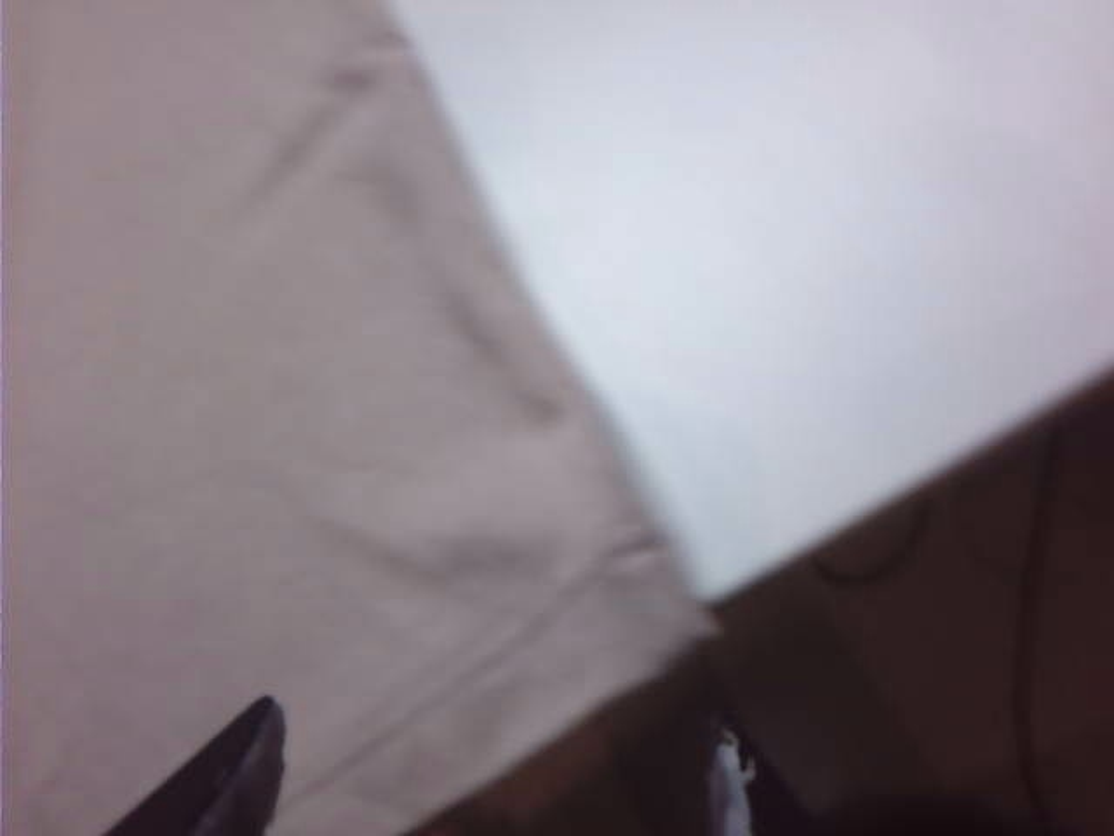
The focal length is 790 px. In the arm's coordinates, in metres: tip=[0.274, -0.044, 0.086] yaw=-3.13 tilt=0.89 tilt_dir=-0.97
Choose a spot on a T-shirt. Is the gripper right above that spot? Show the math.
T-shirt: pixel (263, 436)
Spot straight below the gripper: (1050, 574)
Offset right in the image ≈ -0.127 m
Offset up in the image ≈ 0.048 m
Image right, in the arm's axes = (cos(yaw), sin(yaw)) = (cos(-3.13), sin(-3.13)) = (-1.000, -0.012)
Image up, in the arm's axes = (-sin(yaw), cos(yaw)) = (0.012, -1.000)
Move = offset right × image right + offset up × image up = -0.127 × (-1.000, -0.012) + 0.048 × (0.012, -1.000) = (0.128, -0.046) m
New position = tip + move = (0.274, -0.044) + (0.128, -0.046) = (0.402, -0.090) m
Distance to move = √(0.128² + (-0.046)²) = 0.136 m
Lined up (within 0.02 m)? 0.136 ≥ 0.02, so no
